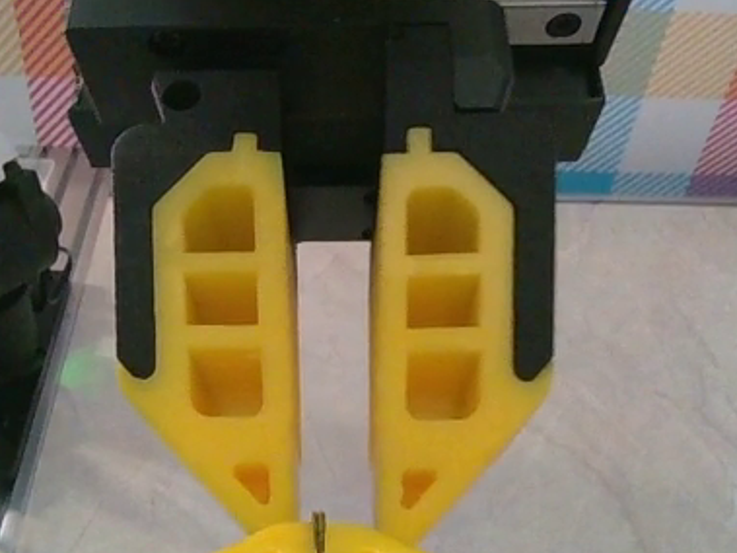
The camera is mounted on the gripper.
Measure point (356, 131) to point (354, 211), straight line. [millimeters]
25 millimeters
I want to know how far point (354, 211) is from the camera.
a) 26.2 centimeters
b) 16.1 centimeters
b
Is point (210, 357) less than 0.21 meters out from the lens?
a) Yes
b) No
a
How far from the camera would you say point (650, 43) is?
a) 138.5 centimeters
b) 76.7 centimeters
b
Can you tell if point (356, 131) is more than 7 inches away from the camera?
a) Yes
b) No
b
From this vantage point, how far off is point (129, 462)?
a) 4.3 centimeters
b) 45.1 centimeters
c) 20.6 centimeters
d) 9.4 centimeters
b
